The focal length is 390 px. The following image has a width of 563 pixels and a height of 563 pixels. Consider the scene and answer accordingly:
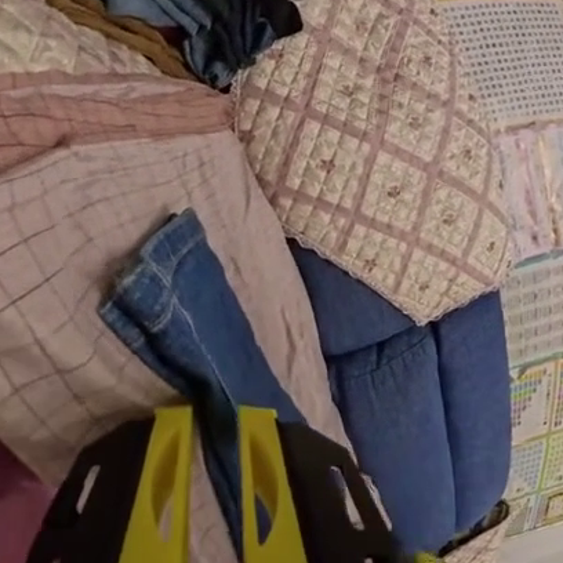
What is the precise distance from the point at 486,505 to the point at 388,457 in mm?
1431

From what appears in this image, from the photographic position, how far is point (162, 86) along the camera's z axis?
953 mm

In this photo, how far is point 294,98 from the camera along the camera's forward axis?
155.3cm

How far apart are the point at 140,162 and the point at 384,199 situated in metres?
1.279

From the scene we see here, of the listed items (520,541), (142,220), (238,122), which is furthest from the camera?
(520,541)

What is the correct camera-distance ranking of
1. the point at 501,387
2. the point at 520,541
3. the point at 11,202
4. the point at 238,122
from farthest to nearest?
the point at 520,541
the point at 501,387
the point at 238,122
the point at 11,202

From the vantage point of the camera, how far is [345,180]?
1.658m

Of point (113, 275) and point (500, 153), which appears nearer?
point (113, 275)

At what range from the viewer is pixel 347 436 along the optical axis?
2073mm

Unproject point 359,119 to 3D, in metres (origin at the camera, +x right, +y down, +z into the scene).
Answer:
(0.331, -0.693, 1.630)

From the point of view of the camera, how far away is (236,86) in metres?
1.513

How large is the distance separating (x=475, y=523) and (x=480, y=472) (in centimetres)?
71.7

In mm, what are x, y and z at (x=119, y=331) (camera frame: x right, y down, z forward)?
(-186, 51, 424)

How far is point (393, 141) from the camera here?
5.531ft

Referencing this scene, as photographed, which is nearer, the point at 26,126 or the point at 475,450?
the point at 26,126

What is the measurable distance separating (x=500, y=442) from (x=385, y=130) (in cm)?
225.0

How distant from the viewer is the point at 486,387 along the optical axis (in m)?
2.318

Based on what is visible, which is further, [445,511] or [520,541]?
[520,541]

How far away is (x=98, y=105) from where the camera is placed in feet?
1.892

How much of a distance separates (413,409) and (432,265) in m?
0.833

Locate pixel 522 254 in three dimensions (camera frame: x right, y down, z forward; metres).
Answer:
(1.864, -0.330, 2.836)

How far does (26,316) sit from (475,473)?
309.1 cm

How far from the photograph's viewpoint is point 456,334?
216.1 cm
